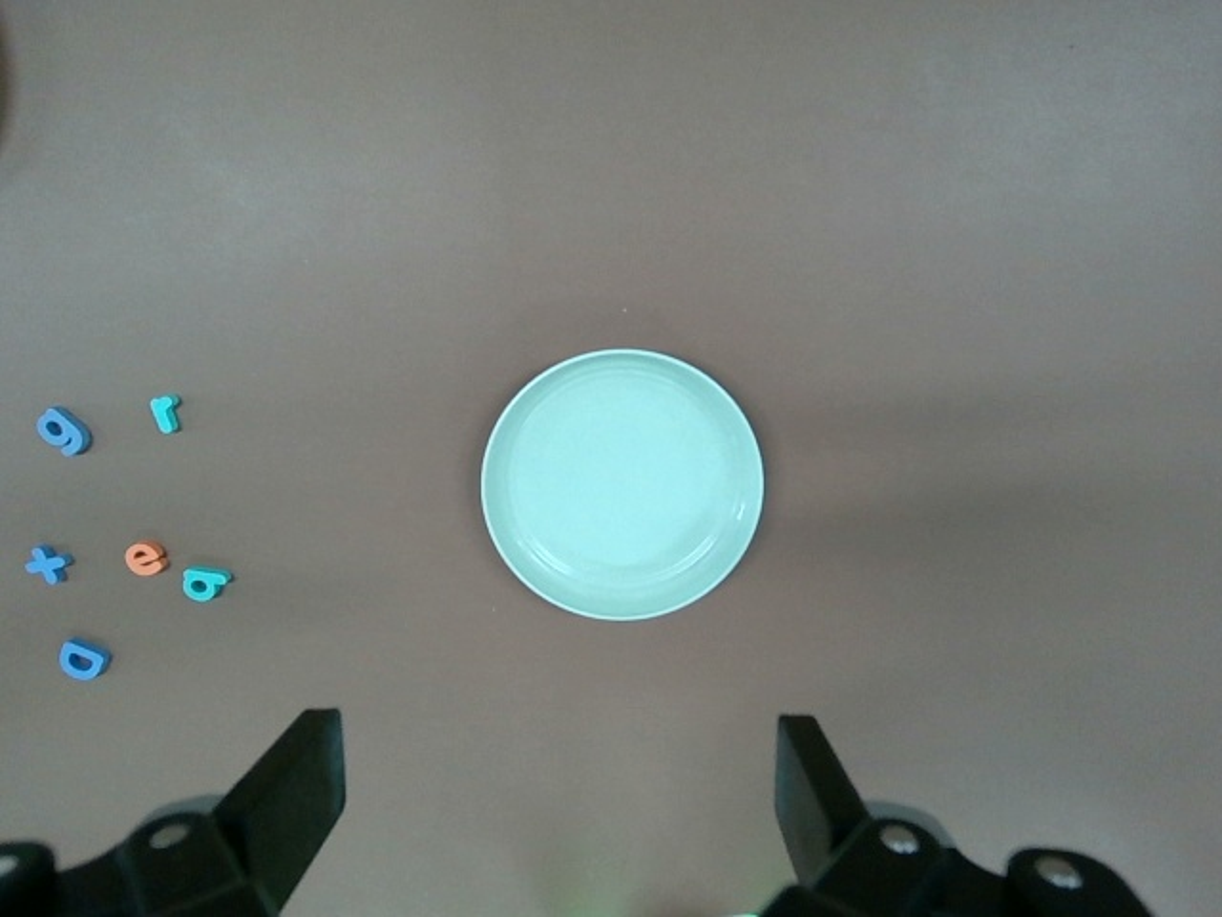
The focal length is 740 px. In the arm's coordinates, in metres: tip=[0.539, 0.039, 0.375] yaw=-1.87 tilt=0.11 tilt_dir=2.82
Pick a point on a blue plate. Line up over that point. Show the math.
Blue plate: pixel (621, 486)
Going straight down, the gripper lands at: (596, 427)
Gap right in the image ≈ 0.018 m
Gap up in the image ≈ -0.044 m
Image right, in the arm's axes = (cos(yaw), sin(yaw)) = (cos(-1.87), sin(-1.87)) = (-0.295, -0.956)
Image up, in the arm's axes = (-sin(yaw), cos(yaw)) = (0.956, -0.295)
Move = gap right × image right + gap up × image up = 0.018 × (-0.295, -0.956) + (-0.044) × (0.956, -0.295) = (-0.047, -0.004) m
New position = tip + move = (0.539, 0.039) + (-0.047, -0.004) = (0.492, 0.035) m
Length of the move = √((-0.047)² + (-0.004)²) = 0.047 m
Lined up to begin with (within 0.02 m)? 0.047 ≥ 0.02, so no
